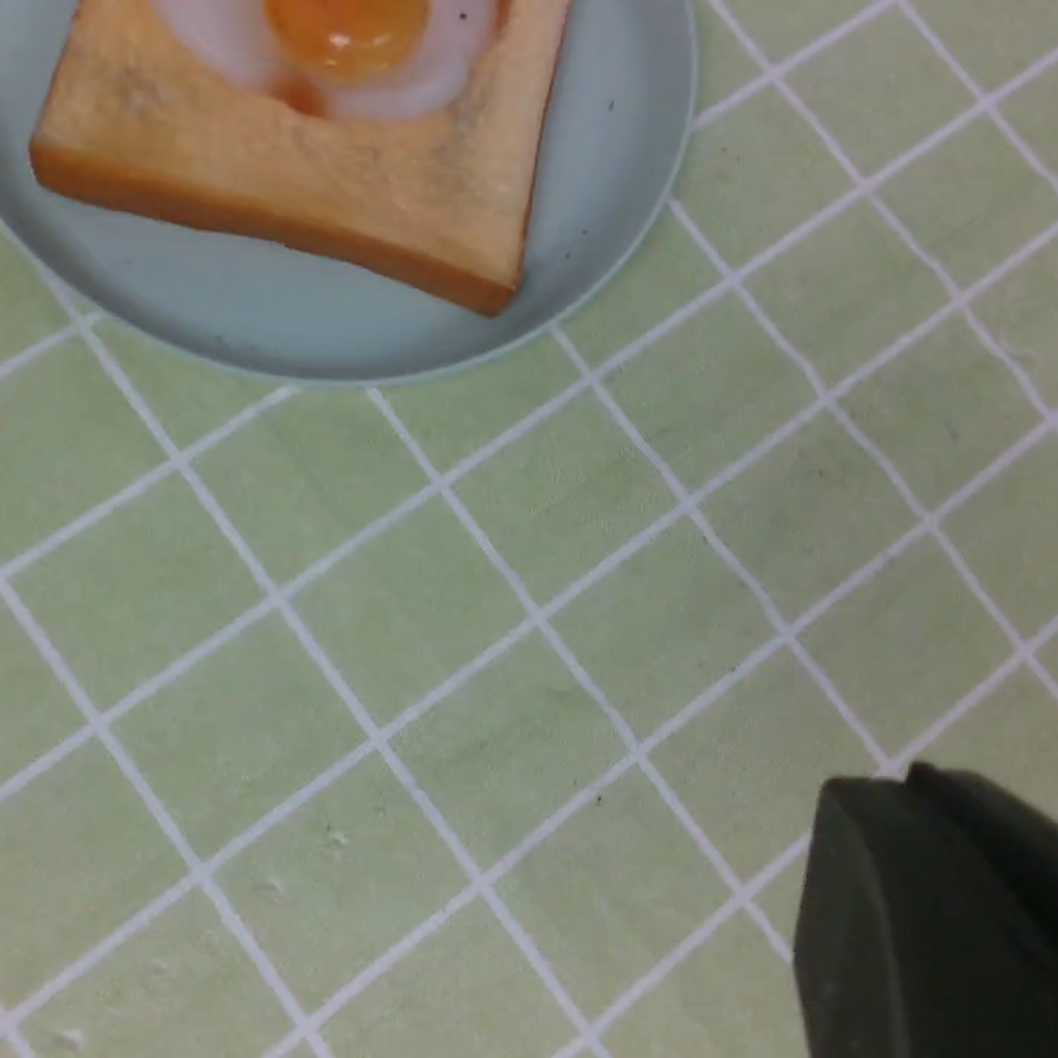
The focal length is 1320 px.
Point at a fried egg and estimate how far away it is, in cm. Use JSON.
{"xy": [382, 53], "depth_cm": 31.3}
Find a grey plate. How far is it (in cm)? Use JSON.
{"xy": [284, 313], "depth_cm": 32.7}
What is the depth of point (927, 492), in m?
0.348
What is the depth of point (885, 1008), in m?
0.088
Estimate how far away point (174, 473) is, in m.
0.316
